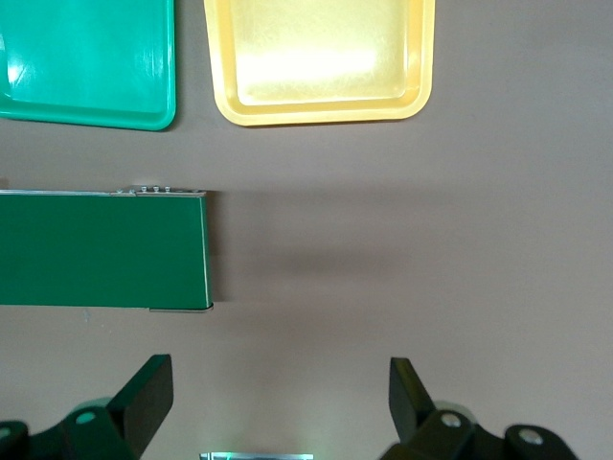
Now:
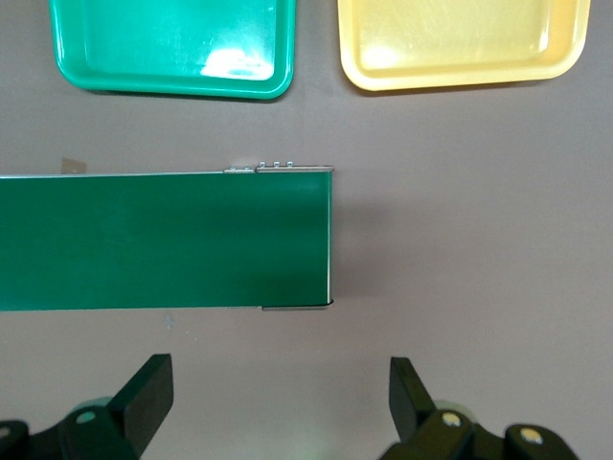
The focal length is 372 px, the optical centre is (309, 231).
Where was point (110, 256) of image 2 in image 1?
[19, 261]
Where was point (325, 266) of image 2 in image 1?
[201, 276]
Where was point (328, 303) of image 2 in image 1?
[207, 307]
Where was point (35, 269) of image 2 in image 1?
out of view
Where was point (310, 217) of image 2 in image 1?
[186, 234]
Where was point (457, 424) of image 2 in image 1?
on the gripper
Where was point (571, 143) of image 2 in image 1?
[432, 173]
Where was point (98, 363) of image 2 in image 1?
[27, 349]
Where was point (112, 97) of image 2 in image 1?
[27, 123]
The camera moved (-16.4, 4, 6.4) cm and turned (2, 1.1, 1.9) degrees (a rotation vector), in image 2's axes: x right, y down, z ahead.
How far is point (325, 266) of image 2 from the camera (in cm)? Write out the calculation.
Same point in image 1: (201, 276)
Lens distortion: small
With the camera's turn undone = (201, 276) rotated by (-2, -1.1, -1.9) degrees = (194, 293)
Parallax in x = 194 - 325 = -131 px
Pixels from centre = 194 - 309 = -115 px
Depth = (focal length * move right - pixels from centre * move ahead) / parallax = (372 * (-16.4) - (-115) * 6.4) / (-131) = (-6100.8 - (-736)) / (-131) = -5364.8 / (-131) = 41.0 cm
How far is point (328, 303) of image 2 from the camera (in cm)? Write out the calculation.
Same point in image 1: (207, 307)
Lens distortion: small
With the camera's turn undone = (207, 307) rotated by (-2, -1.1, -1.9) degrees = (201, 325)
Parallax in x = 201 - 328 = -127 px
Pixels from centre = 201 - 309 = -108 px
Depth = (focal length * move right - pixels from centre * move ahead) / parallax = (372 * (-16.4) - (-108) * 6.4) / (-127) = (-6100.8 - (-691.2)) / (-127) = -5409.6 / (-127) = 42.6 cm
